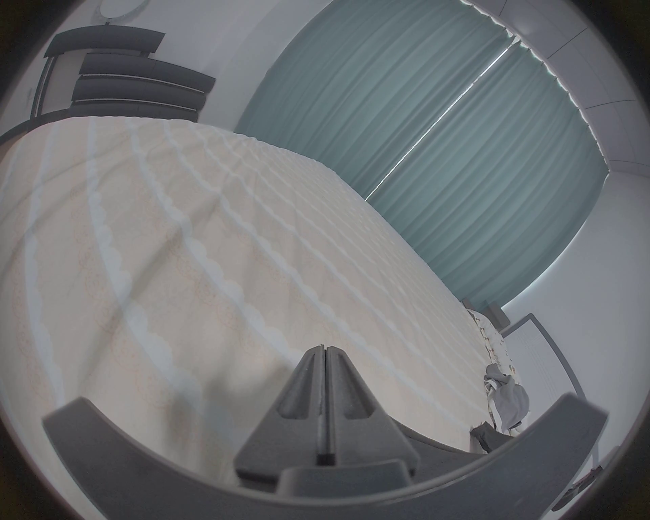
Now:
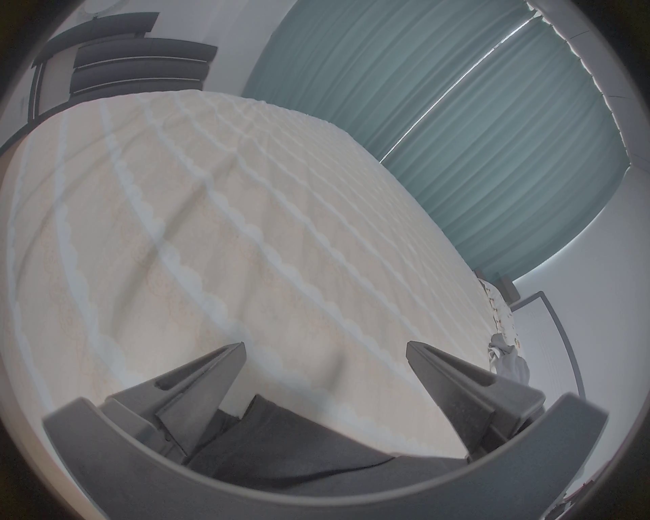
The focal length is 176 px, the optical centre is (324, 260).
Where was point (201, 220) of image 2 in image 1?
[173, 275]
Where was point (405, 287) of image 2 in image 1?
[398, 336]
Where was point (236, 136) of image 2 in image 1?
[222, 174]
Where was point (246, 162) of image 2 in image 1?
[230, 204]
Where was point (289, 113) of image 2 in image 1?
[279, 151]
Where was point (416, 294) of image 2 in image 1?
[410, 341]
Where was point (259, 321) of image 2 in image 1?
[239, 400]
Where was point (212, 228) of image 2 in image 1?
[185, 285]
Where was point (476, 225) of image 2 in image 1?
[461, 257]
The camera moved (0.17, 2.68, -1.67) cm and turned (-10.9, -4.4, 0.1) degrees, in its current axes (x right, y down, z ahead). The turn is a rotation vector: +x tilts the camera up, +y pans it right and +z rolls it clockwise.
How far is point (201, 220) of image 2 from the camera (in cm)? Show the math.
In image 1: (173, 275)
Lens distortion: too large to triangulate
Depth by eye ≈ 14.3 cm
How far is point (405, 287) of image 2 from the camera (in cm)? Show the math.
In image 1: (398, 336)
Lens distortion: too large to triangulate
Depth by eye ≈ 29.2 cm
